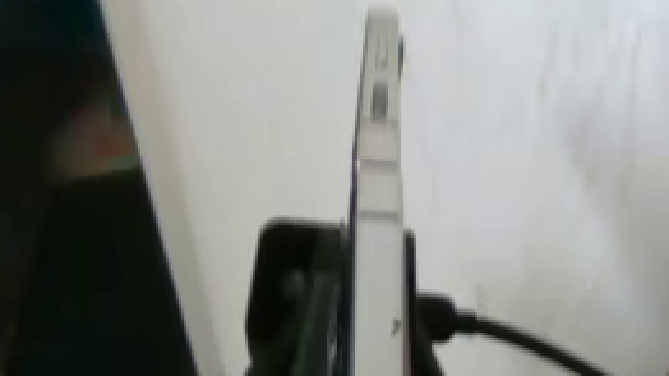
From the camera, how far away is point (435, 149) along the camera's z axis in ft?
1.664

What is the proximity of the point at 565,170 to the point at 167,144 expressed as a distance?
248 millimetres

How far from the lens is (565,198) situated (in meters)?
0.540

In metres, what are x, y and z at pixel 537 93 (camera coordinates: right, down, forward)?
(0.120, -0.056, 0.484)

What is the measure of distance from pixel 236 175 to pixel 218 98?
0.057 metres

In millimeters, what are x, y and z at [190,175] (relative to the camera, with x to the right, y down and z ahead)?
(-87, -8, 511)

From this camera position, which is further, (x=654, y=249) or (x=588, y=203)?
(x=654, y=249)

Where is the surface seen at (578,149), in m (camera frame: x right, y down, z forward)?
(0.154, -0.024, 0.514)

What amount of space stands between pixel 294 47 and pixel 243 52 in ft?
0.091

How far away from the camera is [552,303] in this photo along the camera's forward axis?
0.612 m

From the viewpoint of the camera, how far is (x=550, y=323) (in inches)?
24.71

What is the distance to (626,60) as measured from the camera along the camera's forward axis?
1.549ft

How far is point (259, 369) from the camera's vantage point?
206 mm

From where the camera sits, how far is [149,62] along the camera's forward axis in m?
0.459

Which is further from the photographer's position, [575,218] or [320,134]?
[575,218]

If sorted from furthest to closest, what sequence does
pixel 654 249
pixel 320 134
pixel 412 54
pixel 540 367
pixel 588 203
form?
pixel 540 367, pixel 654 249, pixel 588 203, pixel 320 134, pixel 412 54

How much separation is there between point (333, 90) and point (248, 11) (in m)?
0.067

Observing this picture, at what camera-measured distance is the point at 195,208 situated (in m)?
0.528

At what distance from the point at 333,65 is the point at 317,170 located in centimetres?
7.6

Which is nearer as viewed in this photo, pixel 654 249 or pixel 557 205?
pixel 557 205

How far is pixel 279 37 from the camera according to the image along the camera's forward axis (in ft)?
1.481

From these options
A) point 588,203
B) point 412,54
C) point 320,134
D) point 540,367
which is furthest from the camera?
point 540,367

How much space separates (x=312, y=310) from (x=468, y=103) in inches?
13.74
